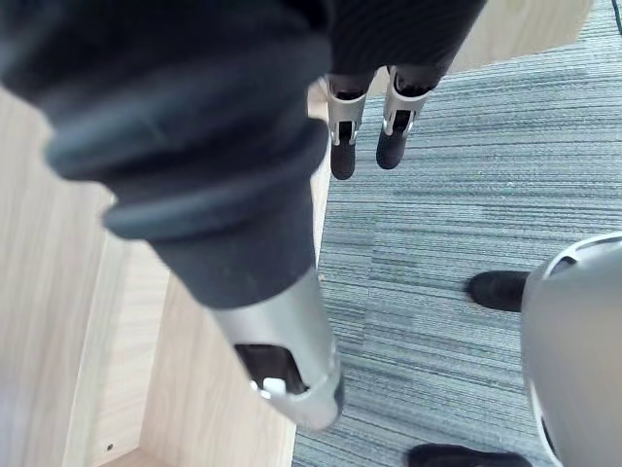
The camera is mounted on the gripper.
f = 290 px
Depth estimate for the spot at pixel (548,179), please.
50.3 cm
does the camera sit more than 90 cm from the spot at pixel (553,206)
no
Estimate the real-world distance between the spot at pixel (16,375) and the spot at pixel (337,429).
52.8 cm
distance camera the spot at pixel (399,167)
61.0 cm
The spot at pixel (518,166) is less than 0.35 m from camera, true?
no
